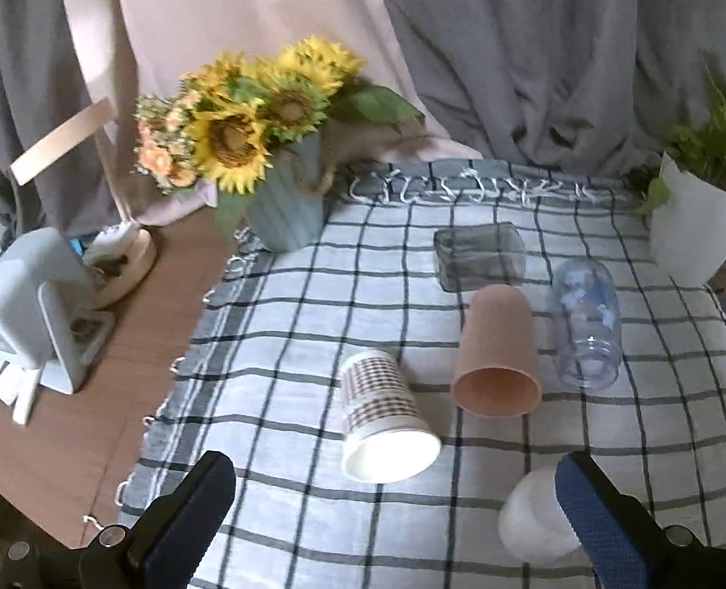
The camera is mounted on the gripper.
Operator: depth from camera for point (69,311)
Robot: 40.8 cm
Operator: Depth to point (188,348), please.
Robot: 44.0 cm
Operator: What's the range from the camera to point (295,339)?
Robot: 41.7 cm
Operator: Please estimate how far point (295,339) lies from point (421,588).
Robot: 27.7 cm
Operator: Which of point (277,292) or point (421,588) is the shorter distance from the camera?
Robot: Point (421,588)
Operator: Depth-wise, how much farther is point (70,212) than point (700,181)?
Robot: 39.5 cm
